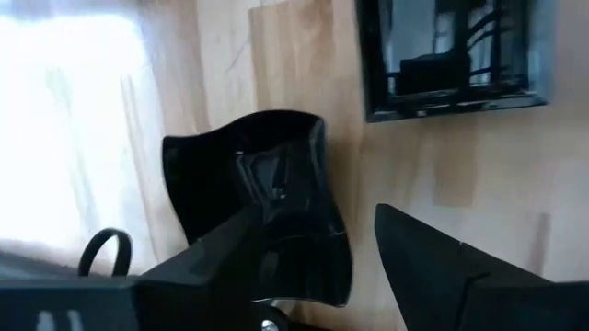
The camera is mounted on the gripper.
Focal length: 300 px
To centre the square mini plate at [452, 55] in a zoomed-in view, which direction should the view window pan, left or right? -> Right
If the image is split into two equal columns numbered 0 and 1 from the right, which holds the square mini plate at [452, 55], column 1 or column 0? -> Column 0
